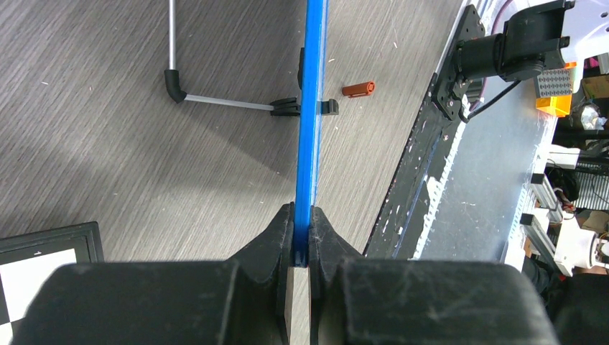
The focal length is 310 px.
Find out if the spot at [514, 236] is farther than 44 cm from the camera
Yes
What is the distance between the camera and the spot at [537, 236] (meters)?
0.793 m
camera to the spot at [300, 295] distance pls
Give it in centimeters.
10.7 cm
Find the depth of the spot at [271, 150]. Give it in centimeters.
31.4 cm
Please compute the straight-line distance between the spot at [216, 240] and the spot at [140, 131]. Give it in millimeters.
114 mm
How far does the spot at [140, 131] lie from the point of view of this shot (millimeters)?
240 mm
